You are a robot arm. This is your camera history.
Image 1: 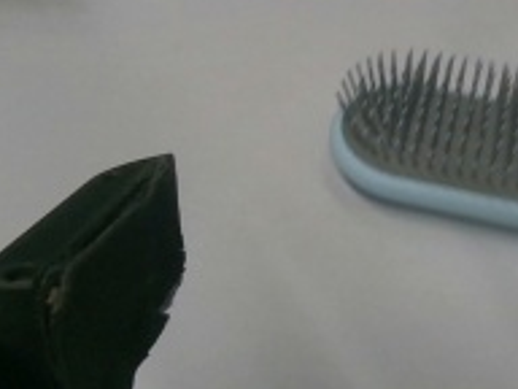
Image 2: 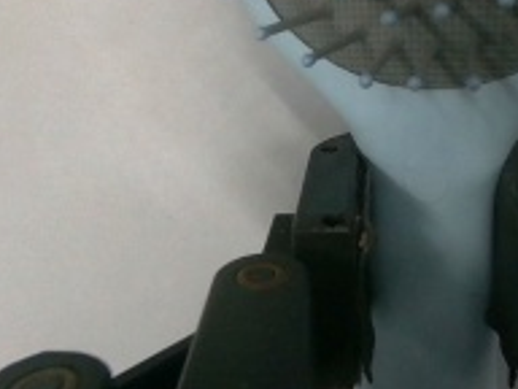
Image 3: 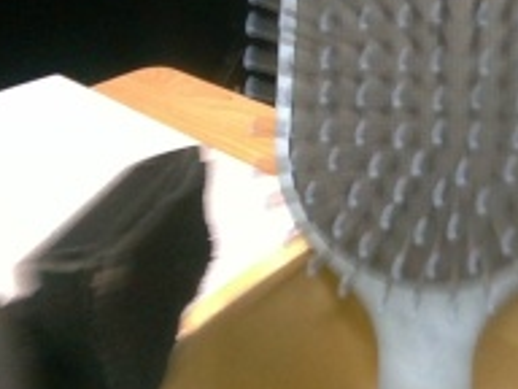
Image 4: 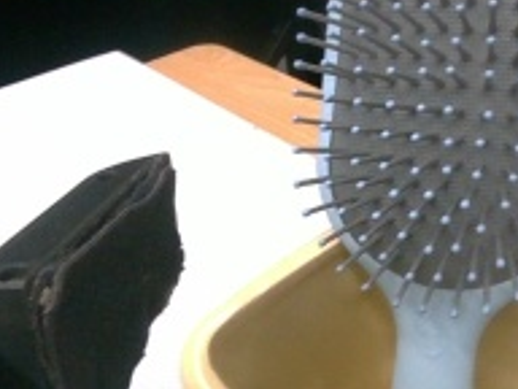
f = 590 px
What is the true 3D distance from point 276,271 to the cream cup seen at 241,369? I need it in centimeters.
2.5 centimeters
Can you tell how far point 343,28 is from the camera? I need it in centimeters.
12.6 centimeters
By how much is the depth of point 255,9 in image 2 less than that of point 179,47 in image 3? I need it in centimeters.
138.1 centimeters
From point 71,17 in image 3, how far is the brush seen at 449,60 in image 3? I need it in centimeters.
124.6 centimeters
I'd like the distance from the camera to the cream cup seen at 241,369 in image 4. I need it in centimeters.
15.1 centimeters
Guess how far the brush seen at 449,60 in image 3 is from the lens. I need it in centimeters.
9.3 centimeters
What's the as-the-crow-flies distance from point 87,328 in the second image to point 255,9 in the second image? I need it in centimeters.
7.0 centimeters
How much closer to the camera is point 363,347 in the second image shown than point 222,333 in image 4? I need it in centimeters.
6.1 centimeters
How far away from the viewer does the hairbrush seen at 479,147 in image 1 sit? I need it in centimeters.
22.4 centimeters
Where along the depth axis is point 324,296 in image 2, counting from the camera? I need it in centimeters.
7.4 centimeters
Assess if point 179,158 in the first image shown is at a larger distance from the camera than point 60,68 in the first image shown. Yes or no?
No
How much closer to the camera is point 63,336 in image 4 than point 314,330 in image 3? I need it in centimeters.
8.1 centimeters
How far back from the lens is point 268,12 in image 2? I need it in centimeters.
8.0 centimeters
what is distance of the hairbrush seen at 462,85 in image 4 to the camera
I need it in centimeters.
11.7 centimeters
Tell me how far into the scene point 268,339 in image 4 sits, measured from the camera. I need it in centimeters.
15.5 centimeters
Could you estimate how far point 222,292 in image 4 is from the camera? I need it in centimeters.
29.9 centimeters
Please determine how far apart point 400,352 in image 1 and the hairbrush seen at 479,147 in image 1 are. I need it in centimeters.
8.6 centimeters
